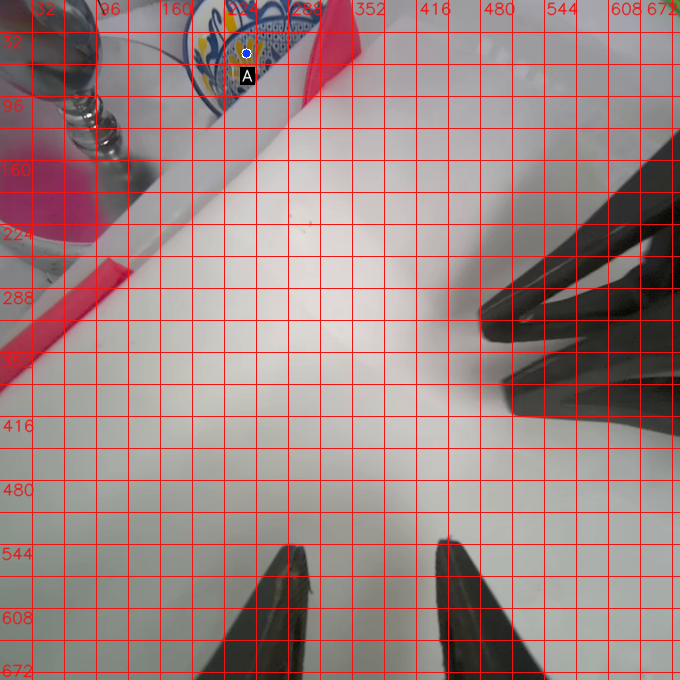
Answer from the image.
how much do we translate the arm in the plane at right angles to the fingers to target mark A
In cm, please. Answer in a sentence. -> Aligning the claw with mark A in the gripper frame takes 6.6 cm left and 12.9 cm up.
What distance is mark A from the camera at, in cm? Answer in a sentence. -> From the viewpoint of this photo, mark A is 23.0 cm away.
